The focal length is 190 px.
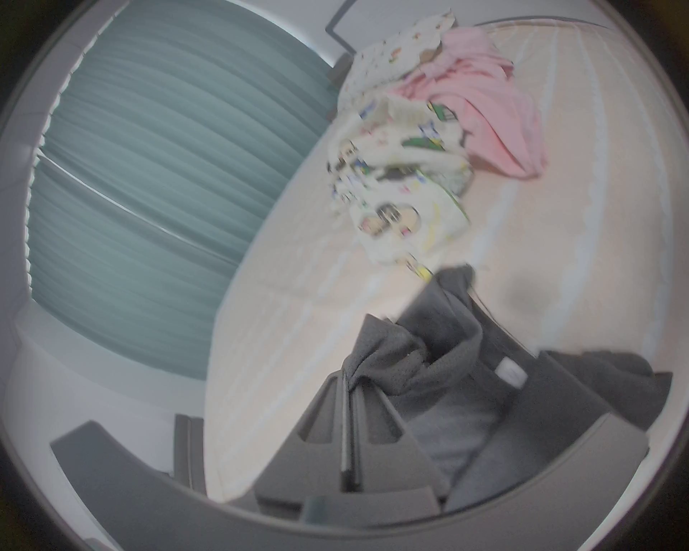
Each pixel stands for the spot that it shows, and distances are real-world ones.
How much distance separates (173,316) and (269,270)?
1.585 metres

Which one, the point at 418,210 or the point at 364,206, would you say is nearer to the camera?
the point at 418,210

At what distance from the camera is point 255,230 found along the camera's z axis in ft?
4.430

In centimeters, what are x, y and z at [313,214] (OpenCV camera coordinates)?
(-7.2, -14.9, 43.4)

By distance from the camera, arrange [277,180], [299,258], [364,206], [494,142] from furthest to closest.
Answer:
[277,180] → [299,258] → [364,206] → [494,142]

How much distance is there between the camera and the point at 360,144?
0.216m

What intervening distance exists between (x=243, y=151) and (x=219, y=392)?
1.414 meters

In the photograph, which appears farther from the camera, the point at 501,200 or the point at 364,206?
the point at 364,206

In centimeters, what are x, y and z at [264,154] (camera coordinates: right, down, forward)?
(-56.5, -87.2, 112.1)

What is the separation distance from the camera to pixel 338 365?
0.647 feet

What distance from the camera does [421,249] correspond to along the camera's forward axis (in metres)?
0.158

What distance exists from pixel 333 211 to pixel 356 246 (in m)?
0.127

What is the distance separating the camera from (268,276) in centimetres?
50.8

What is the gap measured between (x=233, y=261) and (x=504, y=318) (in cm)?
163.0

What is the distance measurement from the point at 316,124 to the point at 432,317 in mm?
1593

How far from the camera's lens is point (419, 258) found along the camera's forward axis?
0.160m

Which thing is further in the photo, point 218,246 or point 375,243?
point 218,246

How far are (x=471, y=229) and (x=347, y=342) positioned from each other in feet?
0.552

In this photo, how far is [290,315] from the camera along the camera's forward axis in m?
0.322

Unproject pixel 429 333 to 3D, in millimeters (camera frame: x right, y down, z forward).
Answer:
(55, 37, 111)

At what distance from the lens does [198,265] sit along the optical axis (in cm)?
125.2

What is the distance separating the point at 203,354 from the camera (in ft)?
5.222

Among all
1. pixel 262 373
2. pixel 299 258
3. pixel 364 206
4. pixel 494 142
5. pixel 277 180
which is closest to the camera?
pixel 494 142
